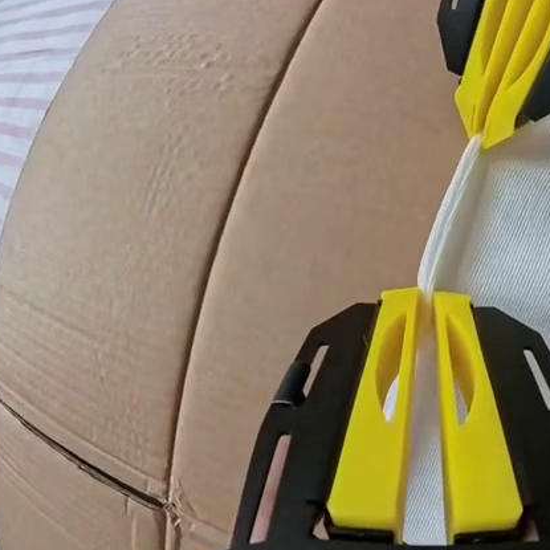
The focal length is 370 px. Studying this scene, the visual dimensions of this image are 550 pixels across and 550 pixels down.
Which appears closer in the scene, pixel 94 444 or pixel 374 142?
pixel 374 142

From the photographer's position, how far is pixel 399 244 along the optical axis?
231 mm

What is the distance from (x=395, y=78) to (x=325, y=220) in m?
0.12

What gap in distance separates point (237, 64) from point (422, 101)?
0.535ft

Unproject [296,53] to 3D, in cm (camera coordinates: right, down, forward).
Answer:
(0.6, -18.3, 28.8)

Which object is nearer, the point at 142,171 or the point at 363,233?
the point at 363,233

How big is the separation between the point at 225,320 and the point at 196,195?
0.10m

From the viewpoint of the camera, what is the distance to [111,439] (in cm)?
29.7

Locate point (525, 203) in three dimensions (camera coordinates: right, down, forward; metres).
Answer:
(0.157, -0.049, 0.200)

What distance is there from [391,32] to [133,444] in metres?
0.39

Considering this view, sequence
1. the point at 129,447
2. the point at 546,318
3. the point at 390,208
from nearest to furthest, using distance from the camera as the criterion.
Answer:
the point at 546,318 → the point at 390,208 → the point at 129,447

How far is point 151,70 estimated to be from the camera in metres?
0.34

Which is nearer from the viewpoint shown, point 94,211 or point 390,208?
point 390,208

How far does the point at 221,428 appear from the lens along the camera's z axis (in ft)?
0.85

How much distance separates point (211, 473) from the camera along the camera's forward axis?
260 millimetres

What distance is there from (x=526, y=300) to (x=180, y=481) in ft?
0.93

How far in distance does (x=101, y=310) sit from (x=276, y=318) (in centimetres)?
16.1

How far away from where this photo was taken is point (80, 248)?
332 mm

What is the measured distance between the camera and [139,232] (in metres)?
0.31

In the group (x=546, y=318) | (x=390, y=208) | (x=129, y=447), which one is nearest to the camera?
(x=546, y=318)

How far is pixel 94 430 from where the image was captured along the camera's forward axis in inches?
12.02

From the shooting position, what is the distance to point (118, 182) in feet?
1.07

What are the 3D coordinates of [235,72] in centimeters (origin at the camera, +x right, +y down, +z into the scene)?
(-4.4, -17.1, 30.4)
